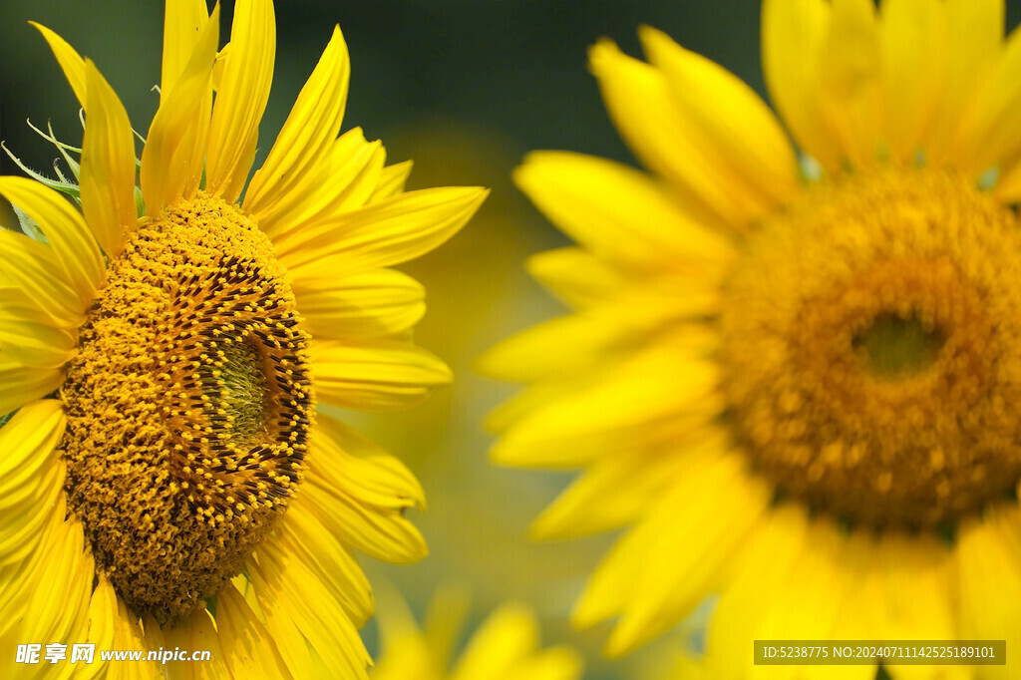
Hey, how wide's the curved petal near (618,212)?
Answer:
Probably around 27 millimetres.
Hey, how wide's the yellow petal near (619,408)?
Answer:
Probably around 22 millimetres.
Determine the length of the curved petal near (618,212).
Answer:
Estimated 67 millimetres.
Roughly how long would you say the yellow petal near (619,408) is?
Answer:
I make the yellow petal near (619,408) about 70 millimetres.
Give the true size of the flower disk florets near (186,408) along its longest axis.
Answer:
Probably 119 millimetres.
